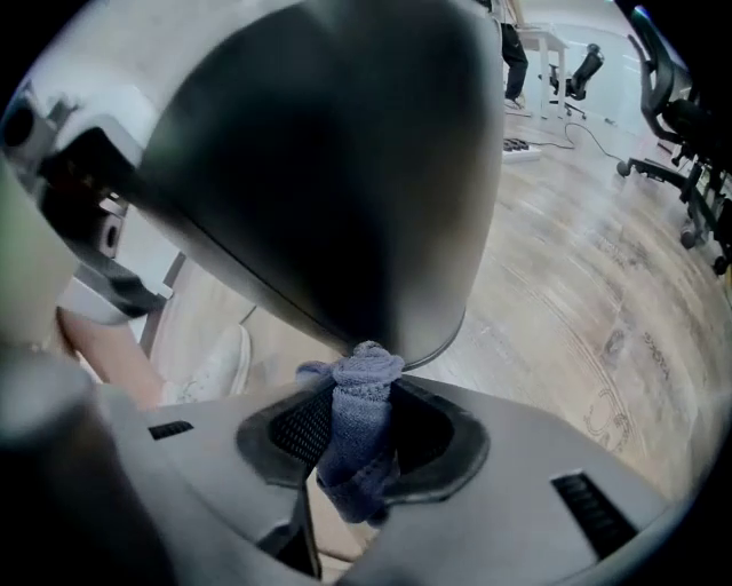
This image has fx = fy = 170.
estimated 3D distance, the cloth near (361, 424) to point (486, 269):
274 millimeters
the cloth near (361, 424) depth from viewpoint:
76 millimeters
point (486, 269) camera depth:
239 millimeters
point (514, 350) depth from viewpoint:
169 millimeters
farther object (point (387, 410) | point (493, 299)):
point (493, 299)
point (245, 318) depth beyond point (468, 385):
196 millimeters
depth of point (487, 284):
226 millimeters
